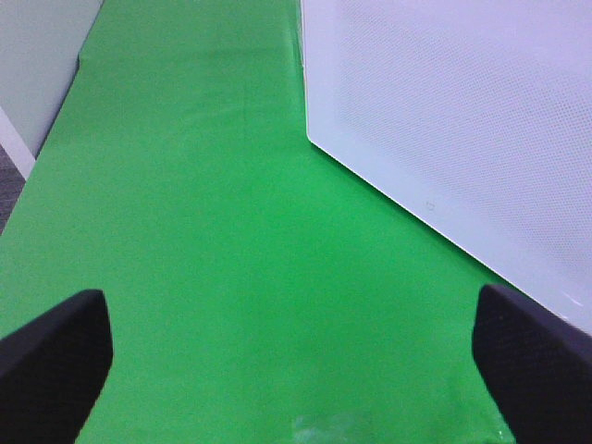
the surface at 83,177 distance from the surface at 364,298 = 37cm
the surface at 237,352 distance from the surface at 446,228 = 22cm
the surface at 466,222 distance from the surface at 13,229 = 47cm
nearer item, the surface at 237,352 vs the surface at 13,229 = the surface at 237,352
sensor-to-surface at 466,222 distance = 41cm
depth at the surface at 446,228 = 44cm
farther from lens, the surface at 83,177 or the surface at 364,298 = the surface at 83,177
